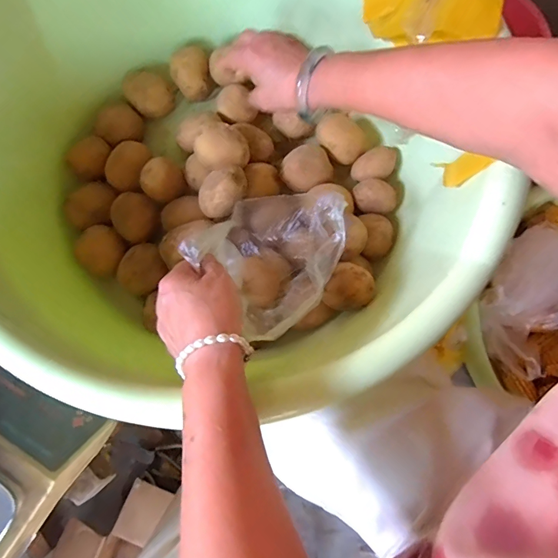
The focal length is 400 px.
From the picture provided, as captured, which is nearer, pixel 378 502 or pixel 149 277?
pixel 378 502

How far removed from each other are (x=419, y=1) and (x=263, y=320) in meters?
0.36

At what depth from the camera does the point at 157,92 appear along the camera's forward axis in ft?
1.82

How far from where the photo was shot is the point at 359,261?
20.07 inches

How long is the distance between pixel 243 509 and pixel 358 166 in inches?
17.44

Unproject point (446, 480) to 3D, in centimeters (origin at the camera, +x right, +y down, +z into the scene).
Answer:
(14.4, 17.3, 34.6)

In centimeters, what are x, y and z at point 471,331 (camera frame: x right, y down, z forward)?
(33.2, 9.0, 69.2)

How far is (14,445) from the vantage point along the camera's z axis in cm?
42.6

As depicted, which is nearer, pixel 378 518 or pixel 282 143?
pixel 378 518

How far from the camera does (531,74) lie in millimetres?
252

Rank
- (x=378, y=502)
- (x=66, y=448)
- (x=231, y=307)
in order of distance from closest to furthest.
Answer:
1. (x=231, y=307)
2. (x=378, y=502)
3. (x=66, y=448)

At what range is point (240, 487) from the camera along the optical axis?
0.782ft

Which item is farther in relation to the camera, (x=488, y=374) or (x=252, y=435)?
(x=488, y=374)

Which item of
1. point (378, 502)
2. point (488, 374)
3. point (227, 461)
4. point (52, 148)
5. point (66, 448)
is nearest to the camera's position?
point (227, 461)

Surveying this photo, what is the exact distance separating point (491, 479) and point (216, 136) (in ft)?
1.46

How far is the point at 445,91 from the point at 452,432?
11.04 inches

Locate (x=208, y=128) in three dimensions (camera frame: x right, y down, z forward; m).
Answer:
(-0.088, -0.187, 0.497)

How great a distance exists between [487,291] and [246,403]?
577mm

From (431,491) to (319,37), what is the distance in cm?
58.5

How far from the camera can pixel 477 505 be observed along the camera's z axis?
0.21 meters

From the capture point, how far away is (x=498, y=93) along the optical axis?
271 mm

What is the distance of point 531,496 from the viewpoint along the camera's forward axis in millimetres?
194

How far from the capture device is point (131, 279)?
1.567 feet
